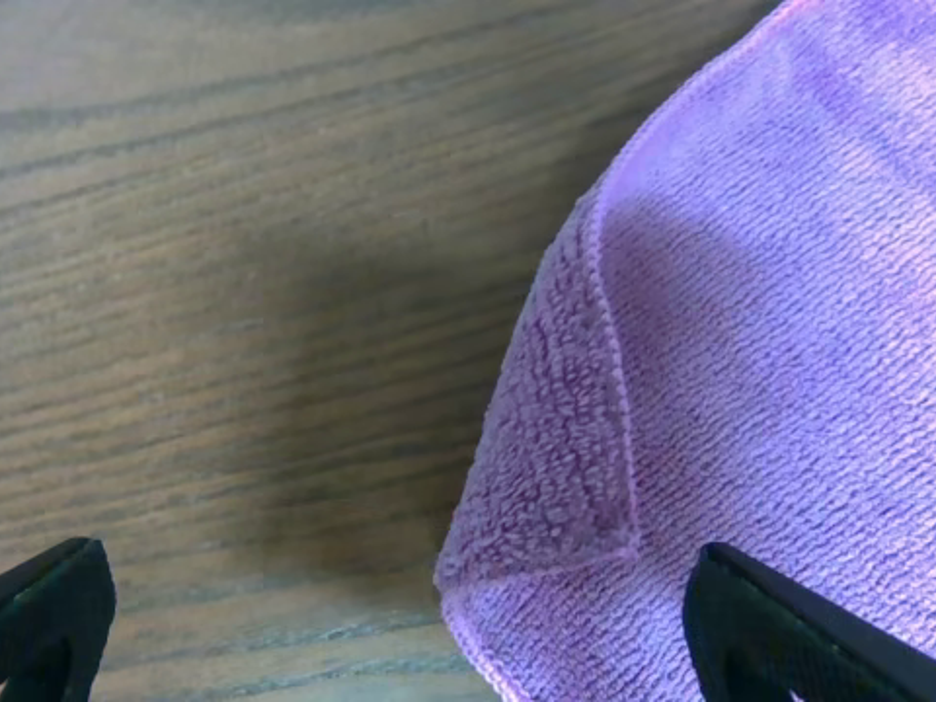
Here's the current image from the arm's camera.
How far do the arm's fingertips sit from the lilac cloth located at (753, 396) in mm?
Answer:
100 mm, roughly.
